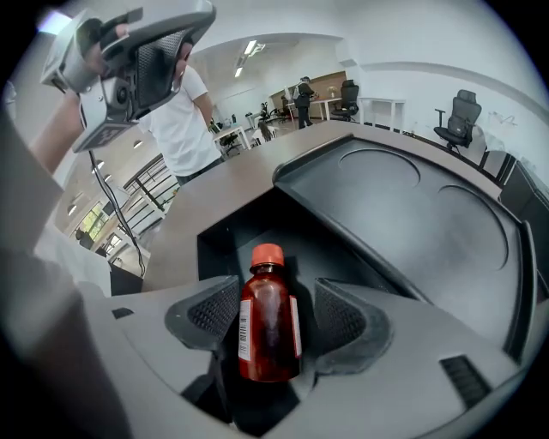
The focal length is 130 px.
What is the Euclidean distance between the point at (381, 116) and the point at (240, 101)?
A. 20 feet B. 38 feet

A

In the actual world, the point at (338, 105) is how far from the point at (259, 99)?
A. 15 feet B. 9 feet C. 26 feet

A

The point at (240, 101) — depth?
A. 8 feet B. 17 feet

B

